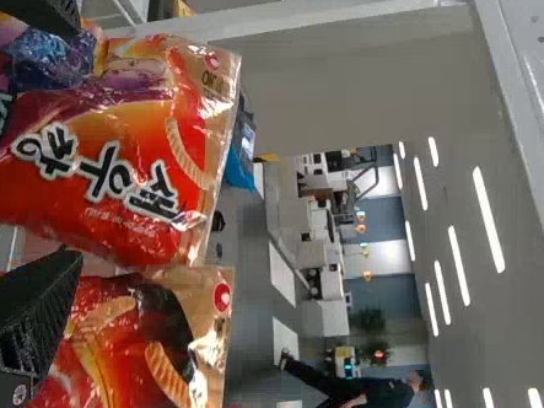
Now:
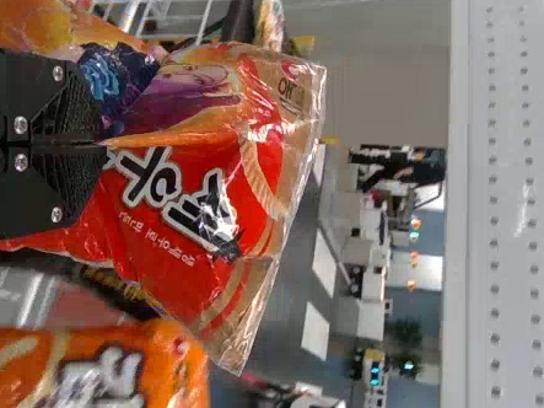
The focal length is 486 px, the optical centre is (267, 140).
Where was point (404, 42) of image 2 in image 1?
[333, 45]
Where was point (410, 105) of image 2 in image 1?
[348, 107]
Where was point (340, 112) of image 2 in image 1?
[278, 126]
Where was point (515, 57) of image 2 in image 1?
out of view
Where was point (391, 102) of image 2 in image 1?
[328, 108]
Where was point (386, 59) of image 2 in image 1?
[317, 65]
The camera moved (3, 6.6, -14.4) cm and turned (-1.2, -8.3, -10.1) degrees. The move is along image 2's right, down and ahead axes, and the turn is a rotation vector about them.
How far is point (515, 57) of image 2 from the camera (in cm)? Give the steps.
Match in image 1: out of view, so can't triangulate
Depth by eye ≈ 39.8 cm
